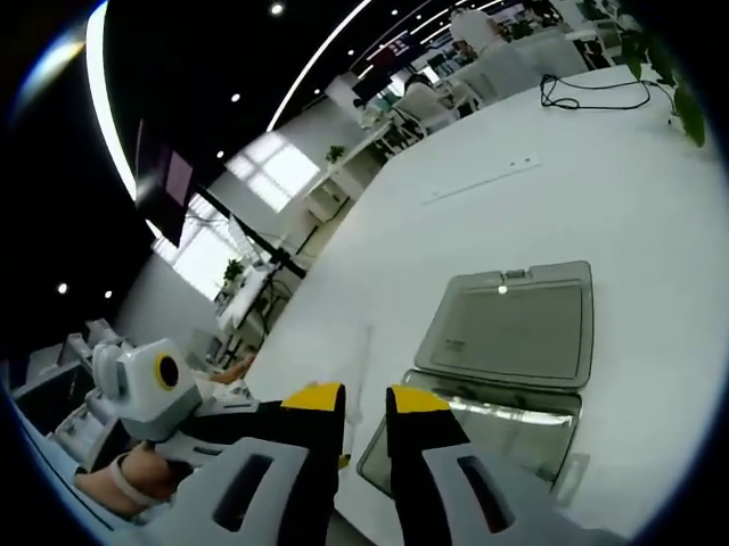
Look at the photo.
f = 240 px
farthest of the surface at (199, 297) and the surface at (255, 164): The surface at (255, 164).
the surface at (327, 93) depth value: 14.6 feet.
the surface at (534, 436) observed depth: 0.4 feet.
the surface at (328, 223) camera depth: 15.4 feet.
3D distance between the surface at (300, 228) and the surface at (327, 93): 11.1 feet.
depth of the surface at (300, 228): 15.8 feet.
